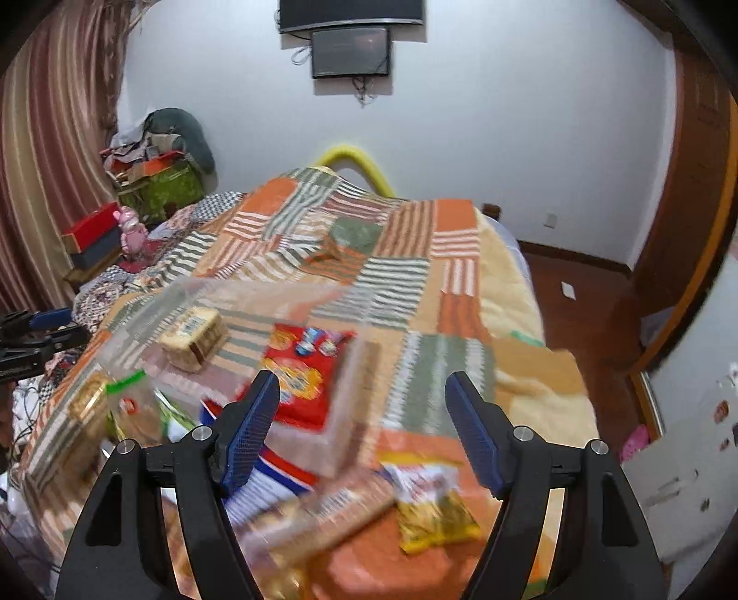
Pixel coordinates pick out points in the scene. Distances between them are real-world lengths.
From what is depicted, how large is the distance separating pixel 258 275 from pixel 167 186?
1.371m

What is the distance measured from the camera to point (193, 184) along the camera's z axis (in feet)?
4.845

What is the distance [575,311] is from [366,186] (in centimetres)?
134.1

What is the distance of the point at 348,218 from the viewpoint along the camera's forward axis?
2.097ft

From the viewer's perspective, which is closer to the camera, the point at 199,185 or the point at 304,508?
the point at 304,508

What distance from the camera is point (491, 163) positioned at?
129.6cm

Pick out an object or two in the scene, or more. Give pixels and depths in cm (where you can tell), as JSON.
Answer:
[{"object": "pink toy", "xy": [132, 229], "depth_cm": 83.0}, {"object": "yellow packet", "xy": [434, 513], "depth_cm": 14.9}, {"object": "red box", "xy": [90, 229]}]

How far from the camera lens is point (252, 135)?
137.1 centimetres

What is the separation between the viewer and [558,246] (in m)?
1.520

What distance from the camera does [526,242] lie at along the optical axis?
155.3 centimetres

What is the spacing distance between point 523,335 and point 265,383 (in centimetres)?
42.0

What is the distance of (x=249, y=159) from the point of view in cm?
147.6

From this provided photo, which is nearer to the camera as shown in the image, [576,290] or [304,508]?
[304,508]

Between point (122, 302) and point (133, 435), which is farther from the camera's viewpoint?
point (122, 302)

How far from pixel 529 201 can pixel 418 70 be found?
3.151ft

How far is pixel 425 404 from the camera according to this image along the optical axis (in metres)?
0.244

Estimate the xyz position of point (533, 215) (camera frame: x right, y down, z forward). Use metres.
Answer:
(1.041, -0.553, 1.434)

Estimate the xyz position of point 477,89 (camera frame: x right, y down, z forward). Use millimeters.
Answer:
(588, -1094, 1039)
